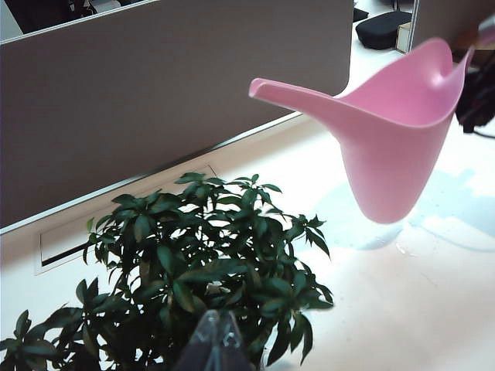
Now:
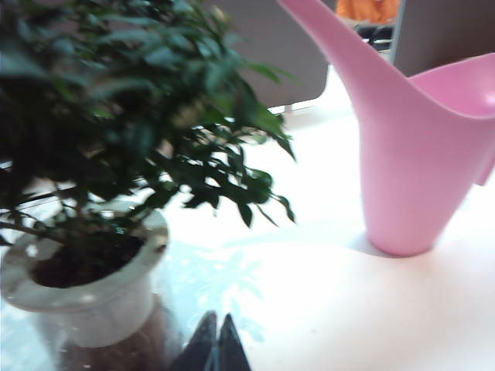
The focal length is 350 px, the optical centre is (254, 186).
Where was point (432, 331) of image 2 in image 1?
[432, 337]
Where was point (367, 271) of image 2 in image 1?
[386, 286]
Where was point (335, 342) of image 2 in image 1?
[362, 347]
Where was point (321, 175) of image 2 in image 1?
[348, 187]
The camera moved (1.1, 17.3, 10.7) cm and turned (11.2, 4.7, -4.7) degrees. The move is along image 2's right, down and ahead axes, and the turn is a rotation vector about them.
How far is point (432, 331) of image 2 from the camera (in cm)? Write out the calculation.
Same point in image 1: (432, 337)
Lens distortion: small
With the camera's turn undone = (432, 337) rotated by (-11.2, -4.7, 4.7) degrees = (399, 434)
Shift in y = 434 - 331 = 103 px
Pixels from centre = 434 - 186 = 248 px
Depth = (focal length × move down - pixels from centre × move ahead) / shift = (350 × 17.3 - 248 × 10.7) / 103 = (6055 - 2653.6) / 103 = 3401.4 / 103 = 33.0 cm
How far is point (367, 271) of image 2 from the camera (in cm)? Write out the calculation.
Same point in image 1: (386, 286)
Lens distortion: small
With the camera's turn undone = (386, 286) rotated by (-11.2, -4.7, 4.7) degrees = (351, 372)
Shift in y = 372 - 271 = 101 px
Pixels from centre = 372 - 186 = 186 px
Depth = (focal length × move down - pixels from centre × move ahead) / shift = (350 × 17.3 - 186 × 10.7) / 101 = (6055 - 1990.2) / 101 = 4064.8 / 101 = 40.2 cm
